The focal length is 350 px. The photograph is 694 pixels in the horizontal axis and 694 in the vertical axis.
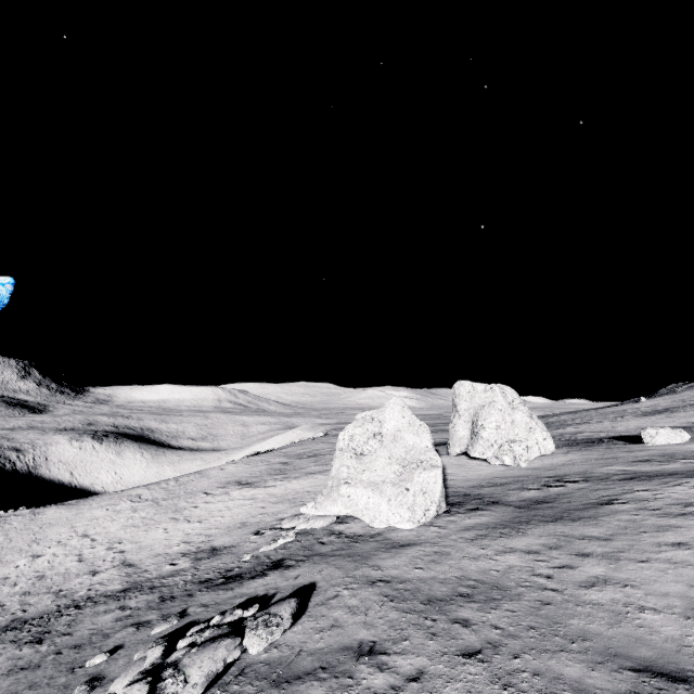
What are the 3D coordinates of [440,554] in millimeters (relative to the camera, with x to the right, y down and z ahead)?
(3286, 7275, 12156)

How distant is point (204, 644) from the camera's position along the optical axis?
28.9 ft

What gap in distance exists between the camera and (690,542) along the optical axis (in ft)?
33.2

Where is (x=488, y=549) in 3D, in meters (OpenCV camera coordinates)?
(4.89, 6.99, 12.00)

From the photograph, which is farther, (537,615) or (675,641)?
(537,615)

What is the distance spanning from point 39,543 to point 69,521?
4024 mm

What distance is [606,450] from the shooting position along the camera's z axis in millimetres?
23844

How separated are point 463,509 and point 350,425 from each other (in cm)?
751

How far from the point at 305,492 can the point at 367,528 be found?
1218 centimetres

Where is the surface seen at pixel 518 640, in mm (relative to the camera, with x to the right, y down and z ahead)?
(3738, 6379, 7547)

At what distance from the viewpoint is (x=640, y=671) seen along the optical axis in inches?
251

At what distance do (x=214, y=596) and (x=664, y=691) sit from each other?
13.3 meters

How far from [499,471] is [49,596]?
27.4 metres

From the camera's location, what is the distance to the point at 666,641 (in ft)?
23.0

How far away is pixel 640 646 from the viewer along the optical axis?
22.8ft

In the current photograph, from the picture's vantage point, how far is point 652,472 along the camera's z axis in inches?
667

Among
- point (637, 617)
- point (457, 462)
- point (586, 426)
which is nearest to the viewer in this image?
point (637, 617)

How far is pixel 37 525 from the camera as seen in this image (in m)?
32.6

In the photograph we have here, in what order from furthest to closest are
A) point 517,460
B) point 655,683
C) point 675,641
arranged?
1. point 517,460
2. point 675,641
3. point 655,683

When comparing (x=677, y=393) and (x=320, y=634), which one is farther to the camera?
(x=677, y=393)

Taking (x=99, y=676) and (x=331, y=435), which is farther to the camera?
(x=331, y=435)

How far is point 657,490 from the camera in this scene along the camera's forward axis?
14.0 m

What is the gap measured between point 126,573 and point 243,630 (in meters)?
14.8
